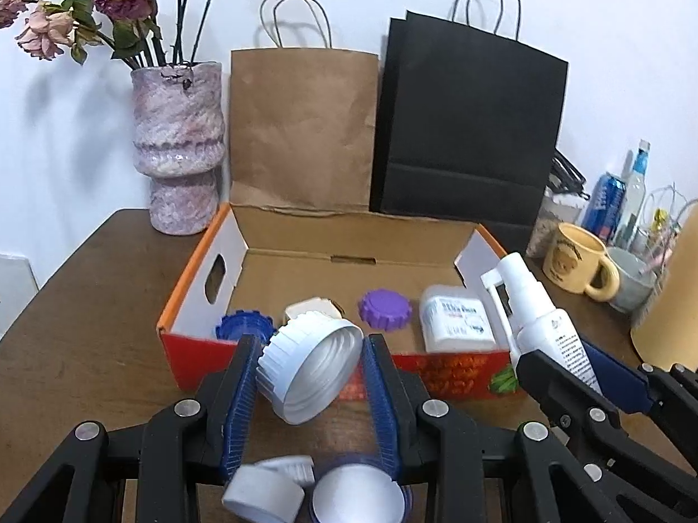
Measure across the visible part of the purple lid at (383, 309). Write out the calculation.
Physical size: about 5.6 cm
Endpoints: (358, 304), (411, 316)
Size in the image = sqrt((411 - 358)^2 + (316 - 304)^2) = 54 px
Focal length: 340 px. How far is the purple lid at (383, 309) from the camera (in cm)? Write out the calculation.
Depth = focal length * physical size / size in the image = 340 * 5.6 / 54 = 35.3 cm
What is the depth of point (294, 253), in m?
0.439
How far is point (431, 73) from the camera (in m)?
0.356
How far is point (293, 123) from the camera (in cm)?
43.6
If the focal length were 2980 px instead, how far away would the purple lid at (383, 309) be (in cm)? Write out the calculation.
Depth = focal length * physical size / size in the image = 2980 * 5.6 / 54 = 309.0 cm
